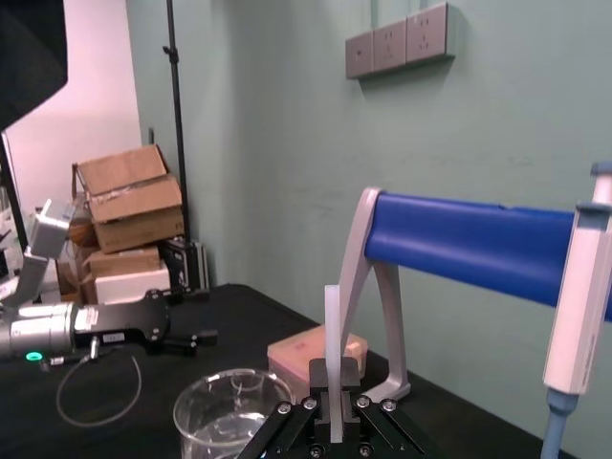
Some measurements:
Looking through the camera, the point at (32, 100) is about 104 cm away.
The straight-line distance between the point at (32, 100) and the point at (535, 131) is 124 cm.
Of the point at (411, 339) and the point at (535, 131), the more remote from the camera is the point at (411, 339).
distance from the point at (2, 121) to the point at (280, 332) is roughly 96 cm
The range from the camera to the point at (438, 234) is 34 cm.
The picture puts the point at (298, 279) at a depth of 122 cm.
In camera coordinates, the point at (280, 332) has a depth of 67 cm.
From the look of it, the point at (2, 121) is 100 cm from the camera.
